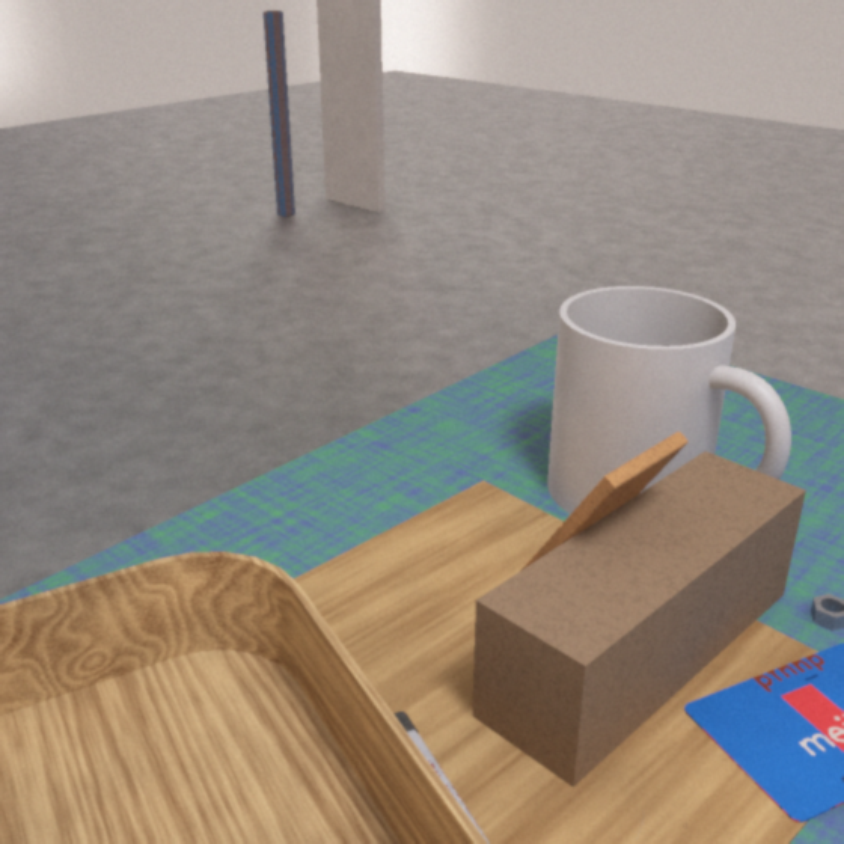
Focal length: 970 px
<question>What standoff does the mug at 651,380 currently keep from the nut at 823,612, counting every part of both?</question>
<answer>48 mm</answer>
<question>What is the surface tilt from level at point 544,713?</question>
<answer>90°</answer>
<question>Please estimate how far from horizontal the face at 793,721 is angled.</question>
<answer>0°</answer>
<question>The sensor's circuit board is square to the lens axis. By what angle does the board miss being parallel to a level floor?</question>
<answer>62°</answer>
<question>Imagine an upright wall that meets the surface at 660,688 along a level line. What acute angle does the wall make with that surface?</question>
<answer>0°</answer>
